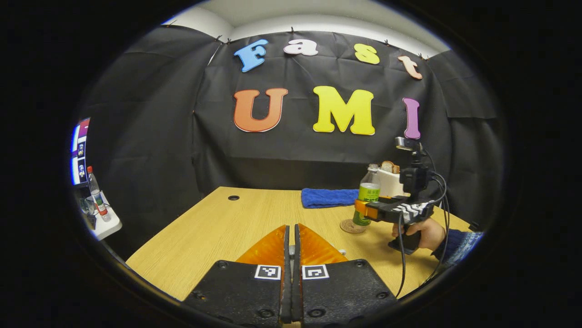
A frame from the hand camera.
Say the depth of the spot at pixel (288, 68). About 68.2 centimeters
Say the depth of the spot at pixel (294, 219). About 46.6 centimeters
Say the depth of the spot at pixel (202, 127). About 72.4 centimeters
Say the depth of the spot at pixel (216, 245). About 28.7 centimeters
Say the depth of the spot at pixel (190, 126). About 68.3 centimeters
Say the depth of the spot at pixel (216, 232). About 34.7 centimeters
